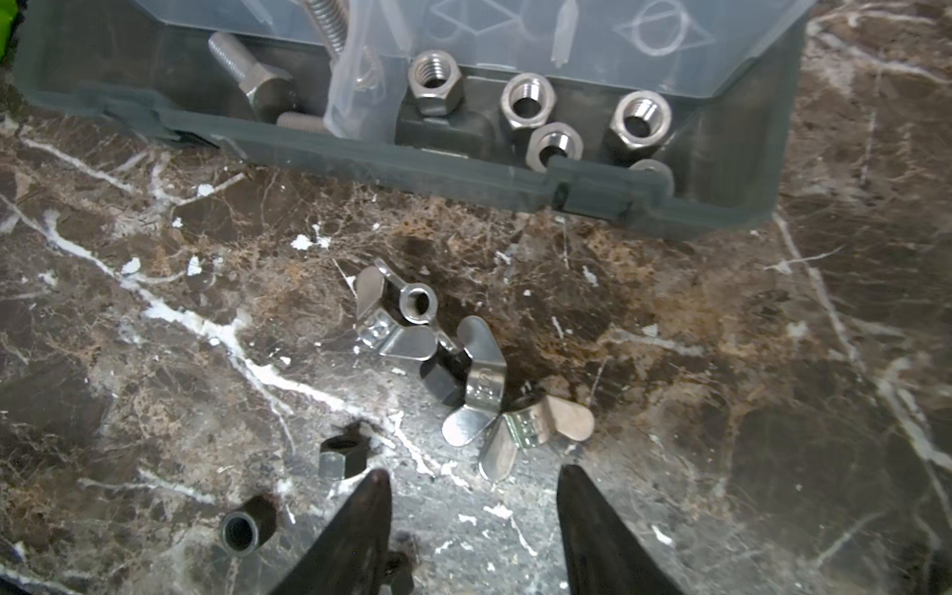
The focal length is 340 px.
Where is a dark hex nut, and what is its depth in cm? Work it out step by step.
Position in the image: (345, 449)
Edge pixels: (320, 457), (367, 457)
Size in the image = 367 - 320 = 47 px
Real size ≈ 2.0 cm
Depth = focal length · real size / size in the image = 340 · 2.0 / 47 = 14.5 cm
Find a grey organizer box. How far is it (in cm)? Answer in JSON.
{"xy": [104, 63], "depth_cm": 19.2}
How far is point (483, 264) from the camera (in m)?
0.164
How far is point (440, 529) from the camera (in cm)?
16.1
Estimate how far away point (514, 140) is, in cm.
15.9
